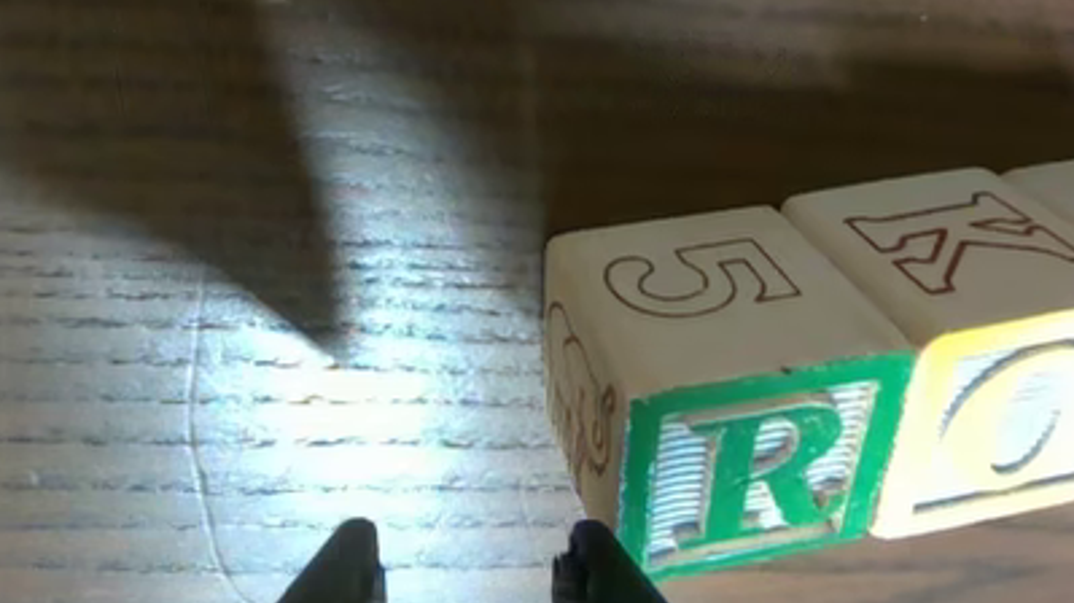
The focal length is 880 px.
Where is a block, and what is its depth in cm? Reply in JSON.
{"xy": [1034, 316], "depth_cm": 8.5}
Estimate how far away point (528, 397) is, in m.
0.12
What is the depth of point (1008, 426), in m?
0.09
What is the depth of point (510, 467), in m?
0.12
